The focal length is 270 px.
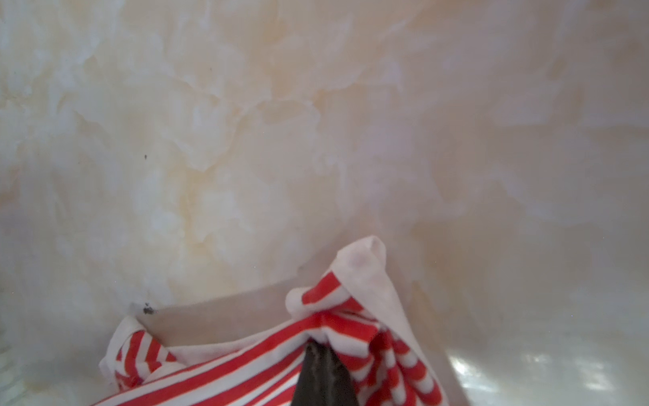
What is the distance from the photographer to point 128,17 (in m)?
0.118

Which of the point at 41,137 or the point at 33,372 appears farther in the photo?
the point at 33,372

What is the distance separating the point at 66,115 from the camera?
0.146m

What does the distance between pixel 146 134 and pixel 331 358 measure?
12.1cm

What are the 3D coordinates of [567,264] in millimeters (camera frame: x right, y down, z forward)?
(67, 16, 74)

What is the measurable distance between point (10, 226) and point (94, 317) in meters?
0.097

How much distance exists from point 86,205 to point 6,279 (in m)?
0.135

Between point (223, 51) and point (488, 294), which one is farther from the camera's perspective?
point (223, 51)

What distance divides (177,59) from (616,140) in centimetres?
14.6

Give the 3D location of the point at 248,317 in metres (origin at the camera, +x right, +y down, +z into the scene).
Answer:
(-0.034, 0.048, 0.121)

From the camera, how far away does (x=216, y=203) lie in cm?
11.7

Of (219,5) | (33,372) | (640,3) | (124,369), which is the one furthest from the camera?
(33,372)

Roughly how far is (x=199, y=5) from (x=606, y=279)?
0.156 m

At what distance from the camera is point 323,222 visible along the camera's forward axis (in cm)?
9.9

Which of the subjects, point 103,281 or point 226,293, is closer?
point 226,293

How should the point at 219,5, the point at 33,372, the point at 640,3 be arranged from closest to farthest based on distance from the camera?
1. the point at 640,3
2. the point at 219,5
3. the point at 33,372

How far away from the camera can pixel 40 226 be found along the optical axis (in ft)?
0.575

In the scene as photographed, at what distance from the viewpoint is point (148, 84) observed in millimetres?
120

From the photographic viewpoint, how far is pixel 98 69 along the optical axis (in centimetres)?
13.0

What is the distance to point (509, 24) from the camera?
0.228 feet

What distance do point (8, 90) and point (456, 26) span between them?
0.808 feet

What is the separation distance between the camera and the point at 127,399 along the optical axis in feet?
0.437

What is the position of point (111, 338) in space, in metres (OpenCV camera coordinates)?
(-0.121, 0.073, 0.154)
